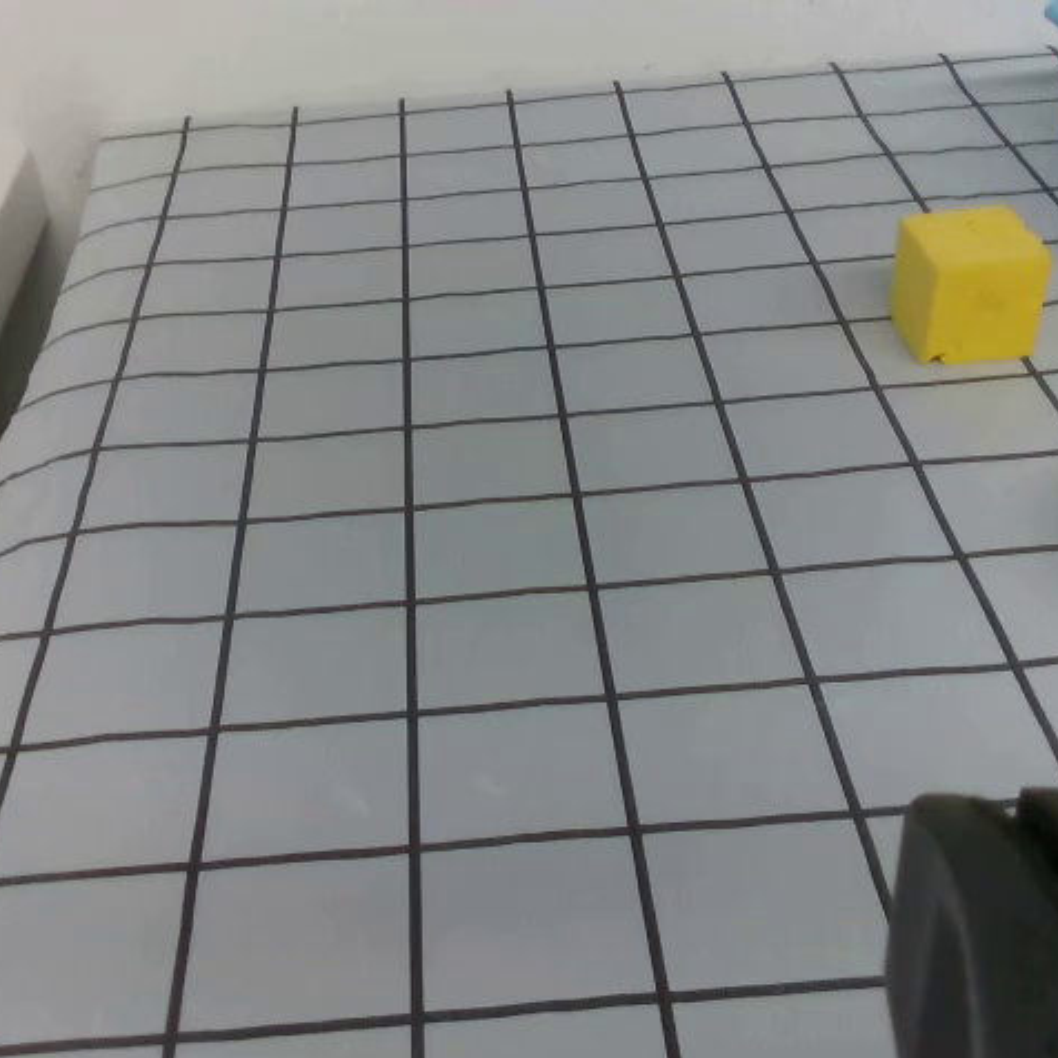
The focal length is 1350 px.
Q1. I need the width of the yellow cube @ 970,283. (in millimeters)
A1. Looks like 50 mm.

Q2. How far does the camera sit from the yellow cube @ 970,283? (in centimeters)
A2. I'd estimate 44.4 cm.

